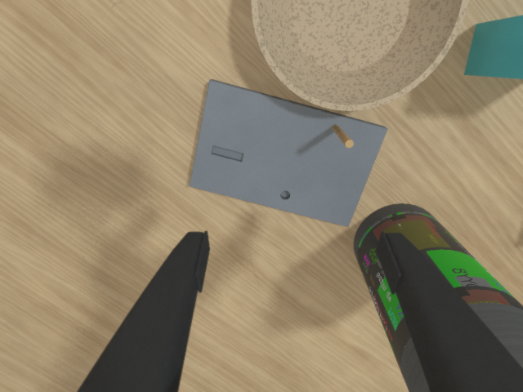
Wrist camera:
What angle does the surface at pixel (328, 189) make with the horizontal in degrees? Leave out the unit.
0
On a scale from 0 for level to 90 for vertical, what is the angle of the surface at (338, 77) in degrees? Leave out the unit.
53
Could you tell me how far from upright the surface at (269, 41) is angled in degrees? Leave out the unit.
29
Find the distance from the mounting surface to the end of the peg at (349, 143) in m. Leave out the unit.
0.05
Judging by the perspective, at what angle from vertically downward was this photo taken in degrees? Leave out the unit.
22
